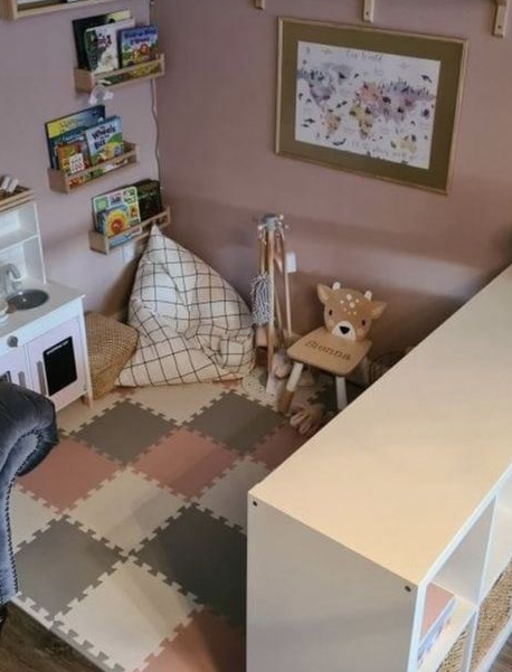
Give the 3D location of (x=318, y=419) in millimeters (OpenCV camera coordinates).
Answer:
(228, 307, 3119)

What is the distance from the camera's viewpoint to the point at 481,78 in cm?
253

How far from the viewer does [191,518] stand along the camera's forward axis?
272 cm

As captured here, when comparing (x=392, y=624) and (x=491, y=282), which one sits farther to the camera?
(x=491, y=282)

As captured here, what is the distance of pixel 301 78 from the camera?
2.92 meters

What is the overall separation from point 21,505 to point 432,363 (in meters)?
1.43

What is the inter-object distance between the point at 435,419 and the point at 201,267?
1717mm

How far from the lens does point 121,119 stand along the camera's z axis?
328cm

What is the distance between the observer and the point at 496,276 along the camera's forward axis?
2685 mm

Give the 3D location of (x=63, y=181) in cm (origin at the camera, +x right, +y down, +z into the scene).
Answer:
(-72, -58, 307)

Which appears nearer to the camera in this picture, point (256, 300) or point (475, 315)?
point (475, 315)

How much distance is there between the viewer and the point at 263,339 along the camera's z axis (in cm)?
338

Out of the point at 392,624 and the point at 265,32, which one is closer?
the point at 392,624

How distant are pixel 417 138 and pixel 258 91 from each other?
2.18 ft

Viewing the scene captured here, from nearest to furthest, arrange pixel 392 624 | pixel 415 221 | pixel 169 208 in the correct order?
pixel 392 624 < pixel 415 221 < pixel 169 208

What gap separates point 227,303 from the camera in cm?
348

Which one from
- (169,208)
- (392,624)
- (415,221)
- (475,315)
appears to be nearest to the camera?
(392,624)

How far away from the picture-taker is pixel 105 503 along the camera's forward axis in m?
2.77

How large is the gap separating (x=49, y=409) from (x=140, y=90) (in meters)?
1.66

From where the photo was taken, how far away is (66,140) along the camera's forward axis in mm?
3073

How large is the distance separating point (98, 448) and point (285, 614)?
1.35m

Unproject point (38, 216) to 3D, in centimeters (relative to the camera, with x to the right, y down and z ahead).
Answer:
(-82, -45, 311)

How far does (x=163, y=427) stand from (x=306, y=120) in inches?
49.0
